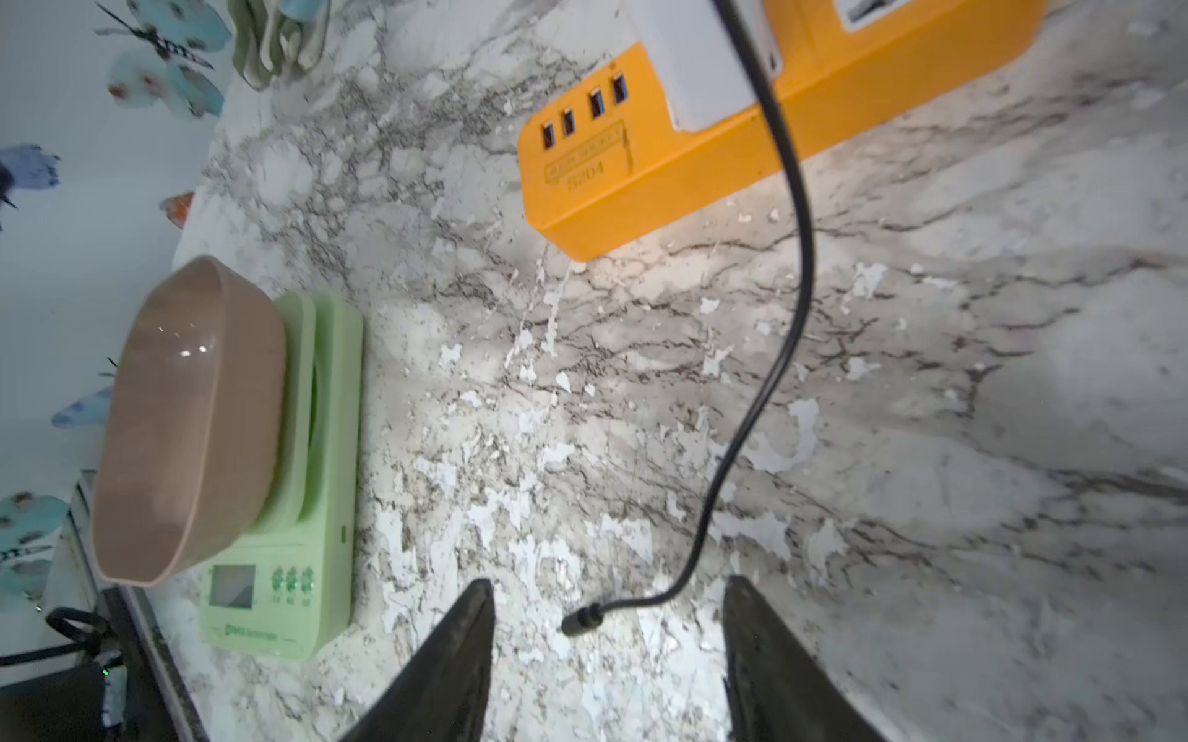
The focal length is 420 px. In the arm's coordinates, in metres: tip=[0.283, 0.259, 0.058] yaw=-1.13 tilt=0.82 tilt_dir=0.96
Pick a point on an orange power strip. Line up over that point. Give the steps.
Orange power strip: pixel (616, 174)
Going straight down, the gripper lands at: (672, 563)
Offset right in the image ≈ -0.004 m
Offset up in the image ≈ 0.118 m
Image right, in the arm's axes = (cos(yaw), sin(yaw)) = (cos(-1.13), sin(-1.13)) = (0.427, -0.904)
Image up, in the arm's axes = (-sin(yaw), cos(yaw)) = (0.904, 0.427)
Move = offset right × image right + offset up × image up = -0.004 × (0.427, -0.904) + 0.118 × (0.904, 0.427) = (0.105, 0.054) m
New position = tip + move = (0.283, 0.259) + (0.105, 0.054) = (0.388, 0.313) m
Distance to move = √(0.105² + 0.054²) = 0.118 m
Lined up to begin with (within 0.02 m)? 0.118 ≥ 0.02, so no
